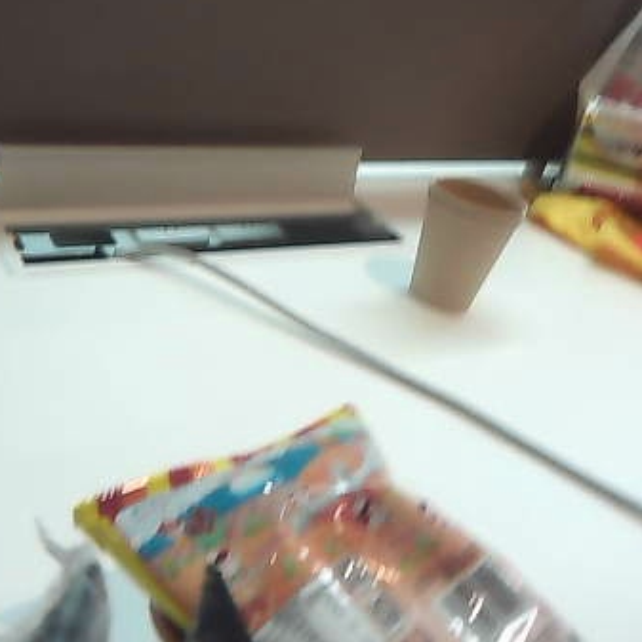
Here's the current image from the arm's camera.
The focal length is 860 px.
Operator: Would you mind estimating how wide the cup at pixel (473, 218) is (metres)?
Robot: About 0.061m.
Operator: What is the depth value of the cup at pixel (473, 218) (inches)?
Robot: Depth: 26.4in.
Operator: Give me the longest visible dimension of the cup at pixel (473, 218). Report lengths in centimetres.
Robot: Around 10.7cm long.
